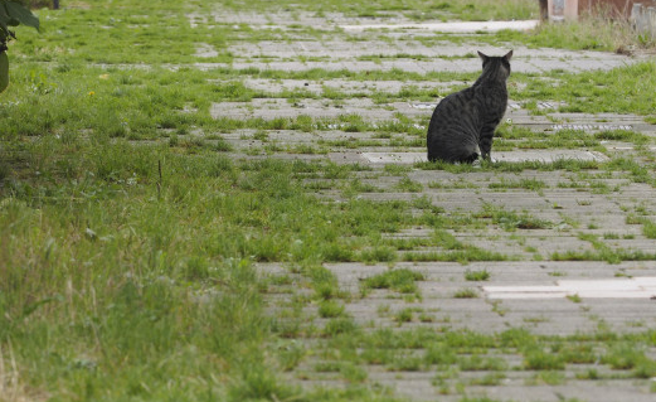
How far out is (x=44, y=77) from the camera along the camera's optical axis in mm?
22816

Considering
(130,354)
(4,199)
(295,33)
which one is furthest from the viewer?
(295,33)

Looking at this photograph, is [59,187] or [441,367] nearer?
[441,367]

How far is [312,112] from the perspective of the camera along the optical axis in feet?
71.0

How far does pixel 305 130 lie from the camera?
20.0m

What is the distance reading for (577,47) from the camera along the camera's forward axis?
3045 centimetres

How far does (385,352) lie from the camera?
9785 millimetres

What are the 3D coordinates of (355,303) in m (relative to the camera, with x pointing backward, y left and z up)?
(-11.15, -0.11, -0.40)

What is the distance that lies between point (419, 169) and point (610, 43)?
13.2 metres

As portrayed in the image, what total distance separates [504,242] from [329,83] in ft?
38.6

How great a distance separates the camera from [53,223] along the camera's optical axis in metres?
12.3

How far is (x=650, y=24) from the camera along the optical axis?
3005 cm

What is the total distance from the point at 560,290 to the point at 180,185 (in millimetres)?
3686

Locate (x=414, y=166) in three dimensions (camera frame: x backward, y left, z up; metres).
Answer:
(-17.20, -0.52, 0.21)

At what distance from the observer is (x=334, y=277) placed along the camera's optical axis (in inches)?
462

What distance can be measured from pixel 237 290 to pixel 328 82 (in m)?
14.2

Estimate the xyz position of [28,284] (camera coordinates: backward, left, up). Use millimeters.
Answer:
(-10348, 1089, -302)

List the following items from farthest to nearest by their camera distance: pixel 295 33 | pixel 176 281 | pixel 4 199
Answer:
pixel 295 33
pixel 4 199
pixel 176 281

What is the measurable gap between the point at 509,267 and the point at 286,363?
3078 mm

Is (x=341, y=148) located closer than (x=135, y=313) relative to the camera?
No

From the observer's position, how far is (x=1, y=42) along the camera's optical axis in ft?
47.4

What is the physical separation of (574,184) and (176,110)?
5.86 meters
